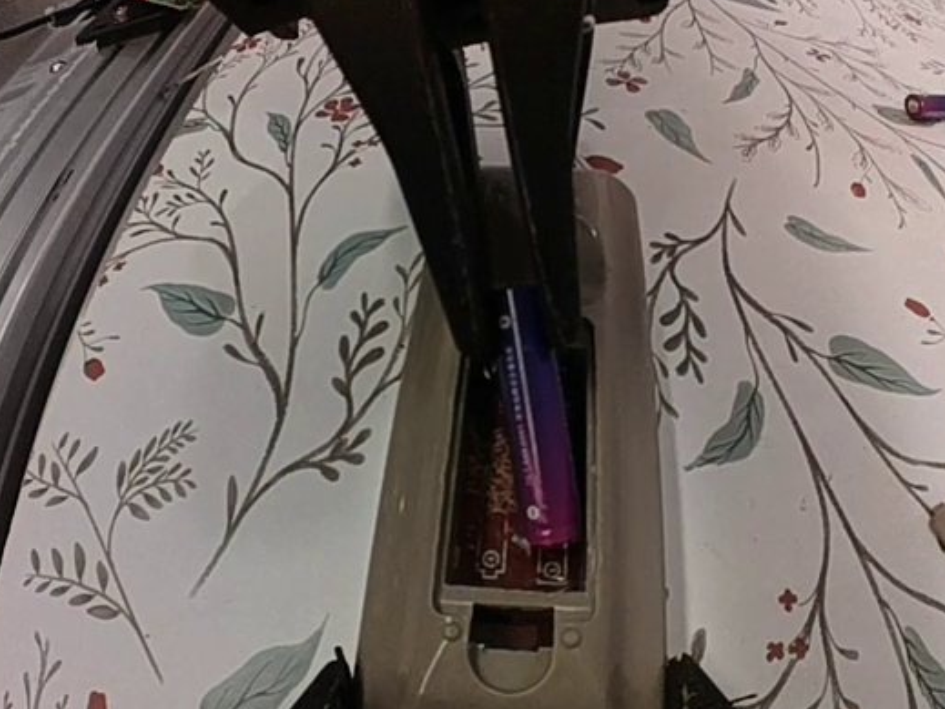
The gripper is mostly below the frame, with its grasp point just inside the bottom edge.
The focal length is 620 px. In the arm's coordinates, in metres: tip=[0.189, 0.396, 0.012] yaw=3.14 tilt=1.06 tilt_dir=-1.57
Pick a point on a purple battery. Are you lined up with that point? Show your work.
Purple battery: at (528, 374)
Spot straight below the gripper: (509, 687)
Error right in the image ≈ 0.004 m
Error up in the image ≈ 0.047 m
Image right, in the arm's axes = (cos(yaw), sin(yaw)) = (cos(3.14), sin(3.14)) = (-1.000, 0.002)
Image up, in the arm's axes = (-sin(yaw), cos(yaw)) = (-0.002, -1.000)
Move = error right × image right + error up × image up = 0.004 × (-1.000, 0.002) + 0.047 × (-0.002, -1.000) = (-0.004, -0.047) m
New position = tip + move = (0.189, 0.396) + (-0.004, -0.047) = (0.185, 0.349) m
Distance to move = √((-0.004)² + (-0.047)²) = 0.047 m
Lined up (within 0.02 m)? 0.047 ≥ 0.02, so no
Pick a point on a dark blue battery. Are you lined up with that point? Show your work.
Dark blue battery: at (925, 108)
Spot straight below the gripper: (509, 687)
Error right in the image ≈ 0.173 m
Error up in the image ≈ 0.184 m
Image right, in the arm's axes = (cos(yaw), sin(yaw)) = (cos(3.14), sin(3.14)) = (-1.000, 0.002)
Image up, in the arm's axes = (-sin(yaw), cos(yaw)) = (-0.002, -1.000)
Move = error right × image right + error up × image up = 0.173 × (-1.000, 0.002) + 0.184 × (-0.002, -1.000) = (-0.173, -0.184) m
New position = tip + move = (0.189, 0.396) + (-0.173, -0.184) = (0.016, 0.212) m
Distance to move = √((-0.173)² + (-0.184)²) = 0.253 m
Lined up (within 0.02 m)? 0.253 ≥ 0.02, so no
